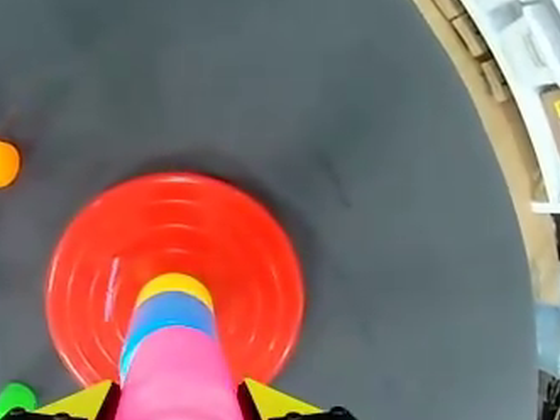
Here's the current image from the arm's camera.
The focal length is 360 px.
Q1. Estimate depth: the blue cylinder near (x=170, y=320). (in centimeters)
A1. ~12.7 cm.

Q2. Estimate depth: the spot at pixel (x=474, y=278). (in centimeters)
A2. ~29.0 cm.

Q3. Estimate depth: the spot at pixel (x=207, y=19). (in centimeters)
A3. ~23.2 cm.

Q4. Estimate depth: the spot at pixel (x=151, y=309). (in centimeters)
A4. ~14.5 cm.

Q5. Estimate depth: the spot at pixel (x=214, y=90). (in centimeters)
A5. ~23.2 cm.

